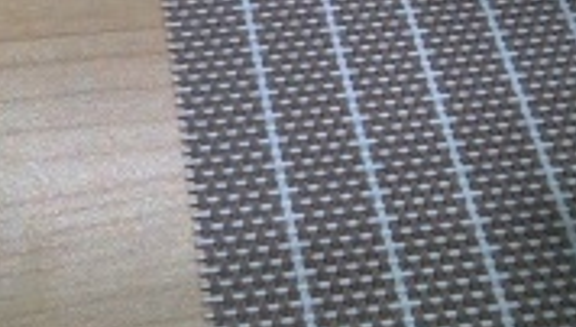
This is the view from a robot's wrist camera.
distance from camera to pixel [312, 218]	11 cm
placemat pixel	[477, 89]
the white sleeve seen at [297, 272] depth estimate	Not in the image
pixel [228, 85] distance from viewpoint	11 cm
